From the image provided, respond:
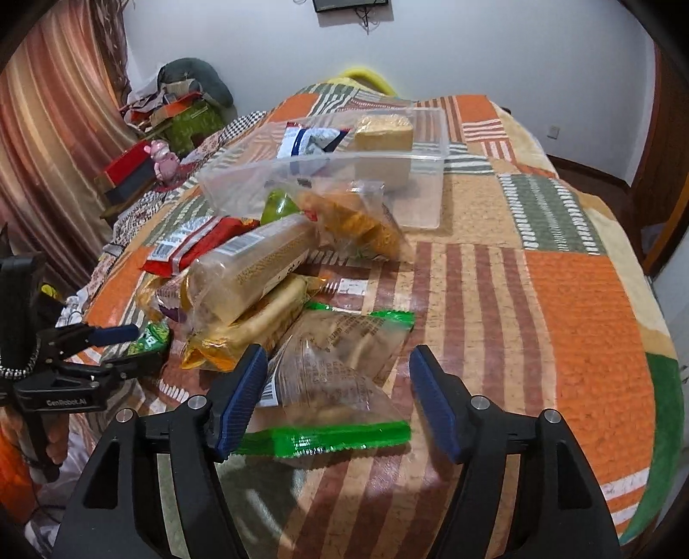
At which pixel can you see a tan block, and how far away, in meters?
(383,132), 0.202 meters

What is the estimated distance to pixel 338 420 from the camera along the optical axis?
0.093 metres

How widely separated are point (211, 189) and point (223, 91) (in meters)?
1.676

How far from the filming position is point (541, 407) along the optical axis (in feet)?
0.316

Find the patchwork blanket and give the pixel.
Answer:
(581,301)

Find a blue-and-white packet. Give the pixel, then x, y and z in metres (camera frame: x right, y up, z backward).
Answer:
(308, 139), at (-0.033, 0.170, -0.276)

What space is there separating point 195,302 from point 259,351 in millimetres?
41

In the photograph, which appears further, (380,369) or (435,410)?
(380,369)

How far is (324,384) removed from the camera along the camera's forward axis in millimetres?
99

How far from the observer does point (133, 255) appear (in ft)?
1.136

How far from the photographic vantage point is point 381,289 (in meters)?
0.179

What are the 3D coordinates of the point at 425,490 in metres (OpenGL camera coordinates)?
(0.038, -0.089, -0.085)

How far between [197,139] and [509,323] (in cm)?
149.6

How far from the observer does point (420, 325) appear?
0.152m

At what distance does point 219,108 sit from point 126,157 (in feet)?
3.035

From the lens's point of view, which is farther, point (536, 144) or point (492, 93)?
point (492, 93)

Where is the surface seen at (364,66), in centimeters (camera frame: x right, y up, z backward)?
(15.7, 125.2, -113.3)

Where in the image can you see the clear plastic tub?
(426,188)

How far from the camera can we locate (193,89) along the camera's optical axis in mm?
1167

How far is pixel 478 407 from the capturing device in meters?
0.067
